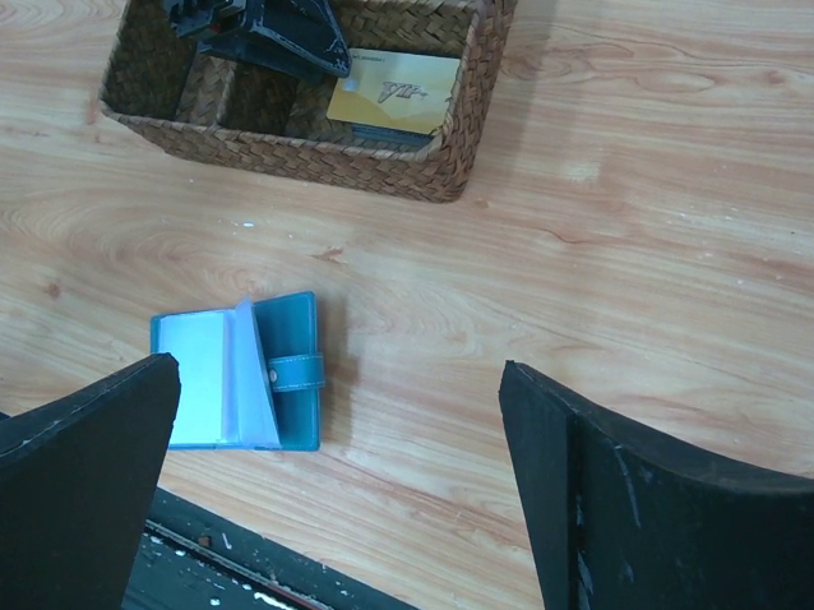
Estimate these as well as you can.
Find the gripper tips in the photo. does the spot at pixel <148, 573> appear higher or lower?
Lower
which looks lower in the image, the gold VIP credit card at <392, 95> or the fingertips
The fingertips
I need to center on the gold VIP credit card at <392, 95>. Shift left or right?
Right
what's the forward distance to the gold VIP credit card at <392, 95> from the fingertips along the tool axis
26cm
